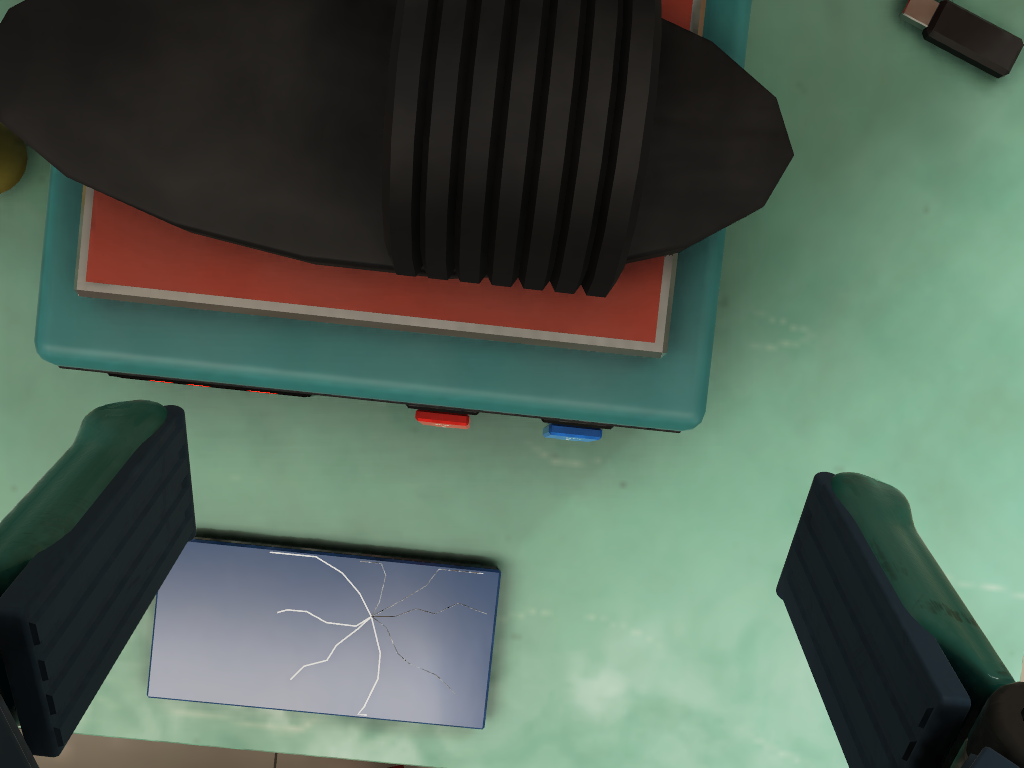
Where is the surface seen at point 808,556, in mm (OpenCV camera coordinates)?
(45, 26, 128)

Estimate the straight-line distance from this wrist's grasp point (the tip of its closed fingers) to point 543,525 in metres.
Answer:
0.252

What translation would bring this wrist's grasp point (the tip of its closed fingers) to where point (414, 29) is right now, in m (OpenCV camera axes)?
(-0.023, -0.111, 0.085)

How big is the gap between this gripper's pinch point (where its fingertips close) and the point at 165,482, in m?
0.050

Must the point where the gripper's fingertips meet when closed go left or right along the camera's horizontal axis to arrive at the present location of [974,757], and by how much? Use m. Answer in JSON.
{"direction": "right", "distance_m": 0.051}

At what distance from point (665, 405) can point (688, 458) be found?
0.094m

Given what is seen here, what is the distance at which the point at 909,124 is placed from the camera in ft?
1.248

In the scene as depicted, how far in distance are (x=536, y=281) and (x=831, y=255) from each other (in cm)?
18.7

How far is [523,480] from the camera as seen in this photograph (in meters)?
0.381

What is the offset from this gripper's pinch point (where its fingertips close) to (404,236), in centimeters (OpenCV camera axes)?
(-2.8, -6.1, 10.6)

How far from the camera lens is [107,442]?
11.6 cm

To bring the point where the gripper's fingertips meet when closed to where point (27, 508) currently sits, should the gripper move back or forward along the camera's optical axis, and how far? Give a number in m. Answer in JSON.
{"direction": "back", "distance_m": 0.031}

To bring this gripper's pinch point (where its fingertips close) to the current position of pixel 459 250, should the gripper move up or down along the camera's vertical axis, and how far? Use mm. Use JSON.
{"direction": "up", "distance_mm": 57}

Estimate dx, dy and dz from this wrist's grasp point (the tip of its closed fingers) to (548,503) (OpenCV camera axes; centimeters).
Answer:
(1.9, 3.6, 24.7)

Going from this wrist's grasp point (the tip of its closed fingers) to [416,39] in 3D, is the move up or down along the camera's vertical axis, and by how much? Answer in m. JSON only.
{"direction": "up", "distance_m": 0.108}

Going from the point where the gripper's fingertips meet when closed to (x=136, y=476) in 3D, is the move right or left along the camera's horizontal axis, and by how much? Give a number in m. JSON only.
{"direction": "left", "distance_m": 0.048}

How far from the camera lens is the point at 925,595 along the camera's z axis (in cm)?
10.6

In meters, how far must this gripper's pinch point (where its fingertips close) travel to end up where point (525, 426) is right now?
0.246

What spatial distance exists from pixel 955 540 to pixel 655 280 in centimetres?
21.5

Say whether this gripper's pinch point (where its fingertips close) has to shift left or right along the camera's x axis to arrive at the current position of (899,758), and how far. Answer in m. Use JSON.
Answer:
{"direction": "right", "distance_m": 0.048}
